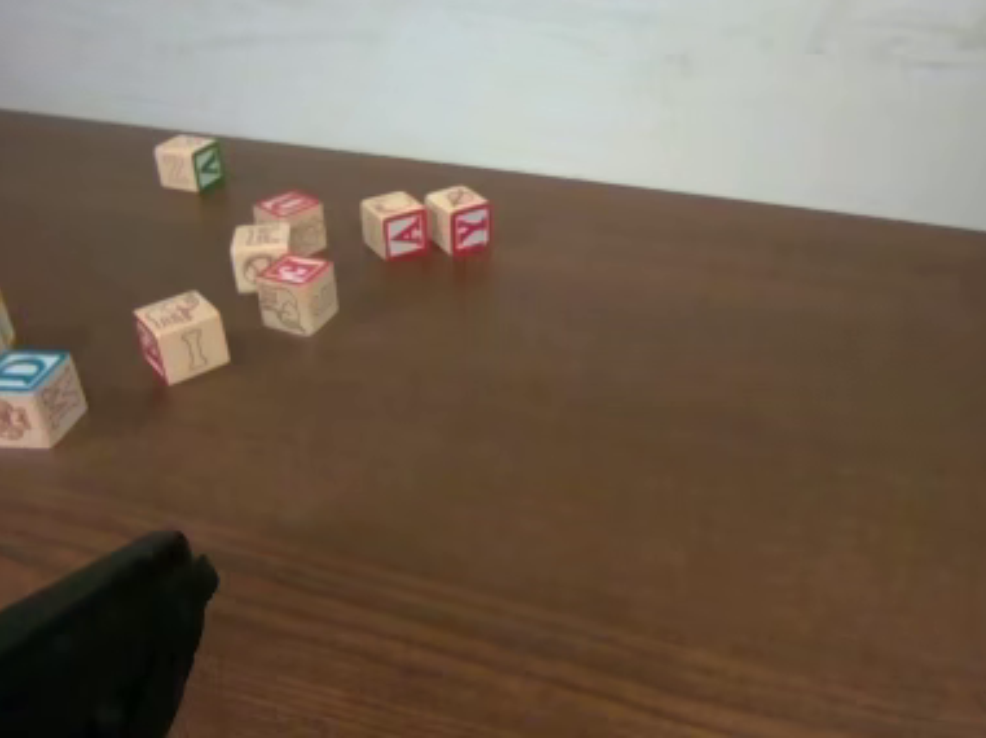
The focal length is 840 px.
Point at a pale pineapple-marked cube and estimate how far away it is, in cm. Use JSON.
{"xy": [392, 211], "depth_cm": 51.4}
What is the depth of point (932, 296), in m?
0.511
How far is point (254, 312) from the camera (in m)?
0.461
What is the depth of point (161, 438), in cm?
36.8
